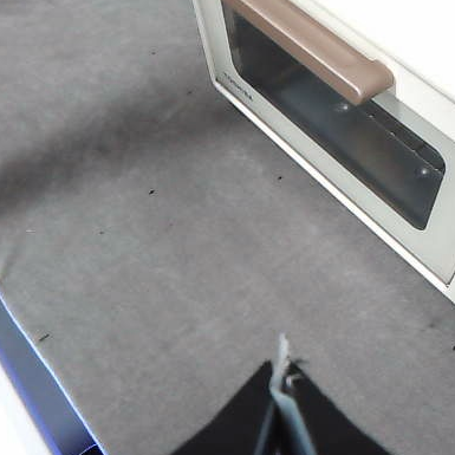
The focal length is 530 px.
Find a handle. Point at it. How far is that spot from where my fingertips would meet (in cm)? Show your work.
Where the fingertips would meet: pixel (280, 374), depth ≈ 13.4 cm
Handle: pixel (357, 77), depth ≈ 28.7 cm
Ahead = object depth − fingertip depth = 28.7 − 13.4 = 15.3 cm
Right of the fingertips ≈ 4.1 cm
Down from the fingertips ≈ -13.0 cm
Total distance = √(ahead² + right² + down²) = √(15.3² + 4.1² + (-13.0)²) = 20.5 cm
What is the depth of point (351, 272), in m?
0.446
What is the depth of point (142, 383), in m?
0.413
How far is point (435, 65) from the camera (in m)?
0.273
